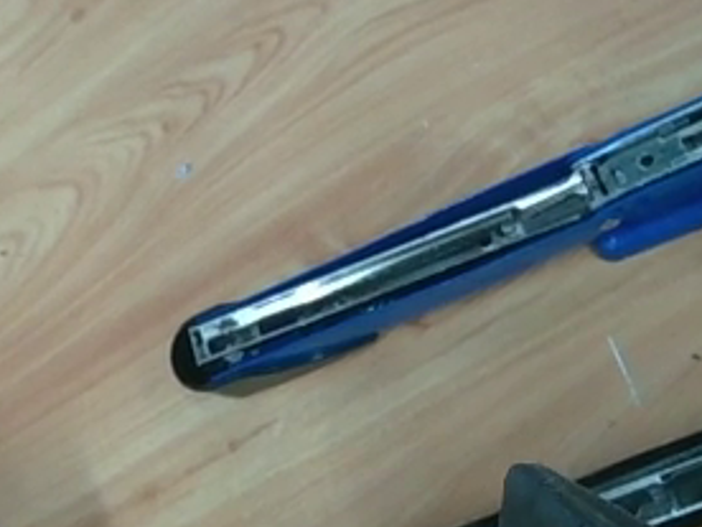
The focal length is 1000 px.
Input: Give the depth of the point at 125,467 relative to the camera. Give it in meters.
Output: approx. 0.356 meters
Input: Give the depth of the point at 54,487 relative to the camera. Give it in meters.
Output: approx. 0.364 meters
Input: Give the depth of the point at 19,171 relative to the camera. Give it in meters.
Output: approx. 0.410 meters
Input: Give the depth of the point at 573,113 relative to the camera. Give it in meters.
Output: approx. 0.338 meters
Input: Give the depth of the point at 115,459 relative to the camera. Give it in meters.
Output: approx. 0.359 meters
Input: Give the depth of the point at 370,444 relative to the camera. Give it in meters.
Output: approx. 0.329 meters
